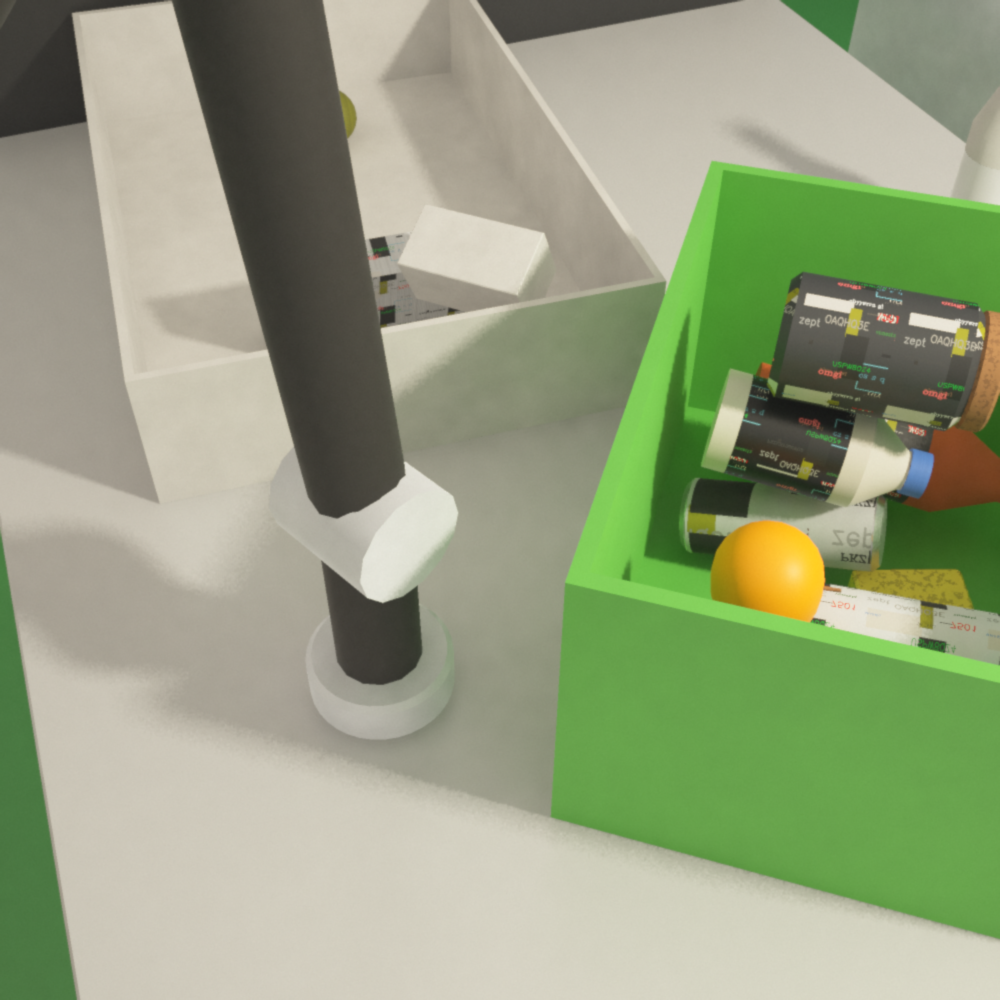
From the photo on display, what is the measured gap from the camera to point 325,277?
530 millimetres

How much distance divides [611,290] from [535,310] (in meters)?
0.06

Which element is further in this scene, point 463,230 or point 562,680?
point 463,230

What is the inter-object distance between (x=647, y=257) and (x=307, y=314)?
454mm

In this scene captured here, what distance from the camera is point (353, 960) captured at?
675 mm

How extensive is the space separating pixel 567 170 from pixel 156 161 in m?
0.46

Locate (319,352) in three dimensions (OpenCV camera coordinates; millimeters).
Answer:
(-83, -68, 559)

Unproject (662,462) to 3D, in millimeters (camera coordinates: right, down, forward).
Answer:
(116, -27, 864)

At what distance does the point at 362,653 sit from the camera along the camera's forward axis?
740 mm

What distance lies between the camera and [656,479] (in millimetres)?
845

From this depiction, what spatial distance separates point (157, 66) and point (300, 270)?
88.9cm

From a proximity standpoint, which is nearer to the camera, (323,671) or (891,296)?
(891,296)

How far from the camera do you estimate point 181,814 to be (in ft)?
2.42

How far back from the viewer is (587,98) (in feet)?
4.45

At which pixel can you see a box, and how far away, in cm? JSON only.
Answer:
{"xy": [474, 261], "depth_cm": 91.8}

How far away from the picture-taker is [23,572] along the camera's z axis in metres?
0.87

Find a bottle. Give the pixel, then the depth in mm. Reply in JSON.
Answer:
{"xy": [809, 447], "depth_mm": 761}

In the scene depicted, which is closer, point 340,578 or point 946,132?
point 340,578

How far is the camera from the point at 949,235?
0.82 m
